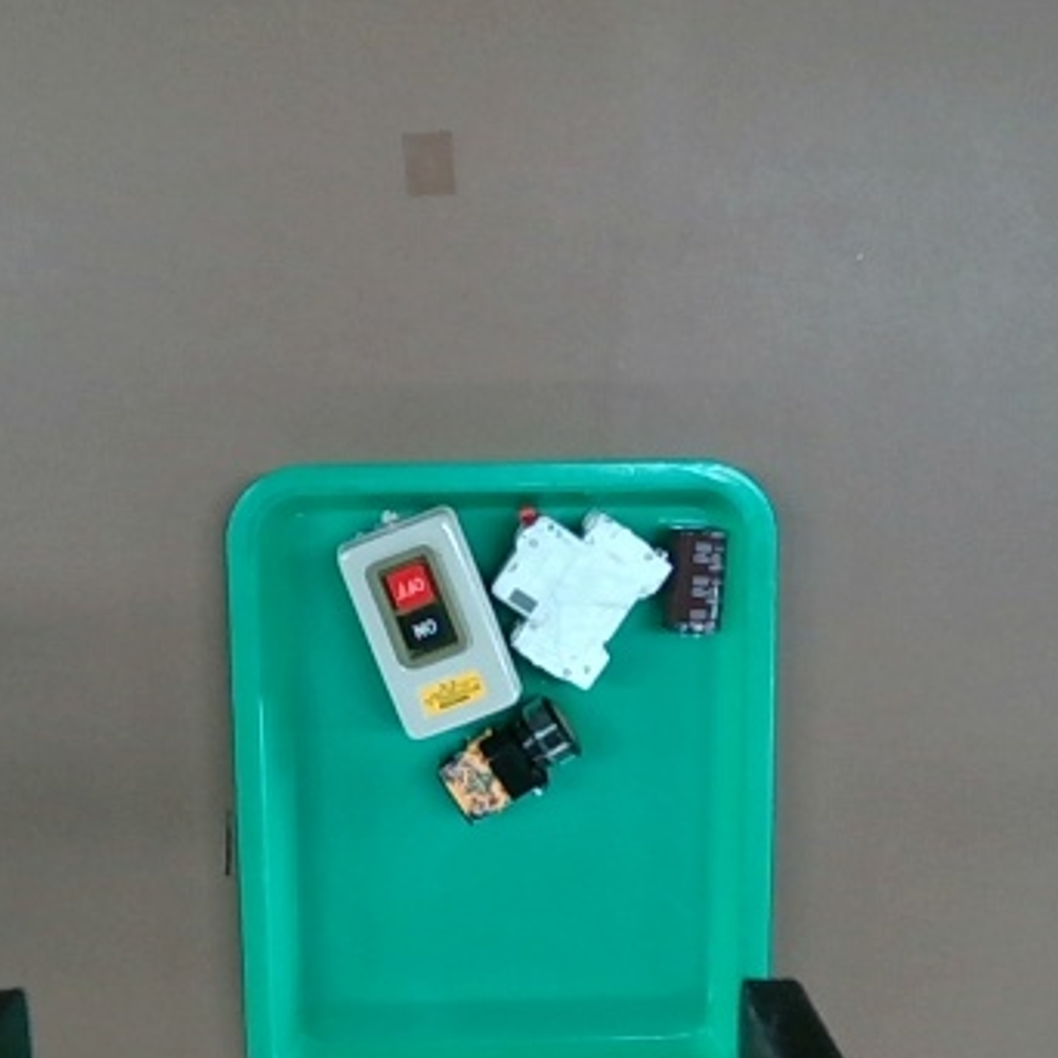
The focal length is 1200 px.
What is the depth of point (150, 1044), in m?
0.632
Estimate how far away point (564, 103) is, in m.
0.572
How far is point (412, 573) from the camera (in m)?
0.550
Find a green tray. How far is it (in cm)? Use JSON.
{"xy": [552, 957], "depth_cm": 62.7}
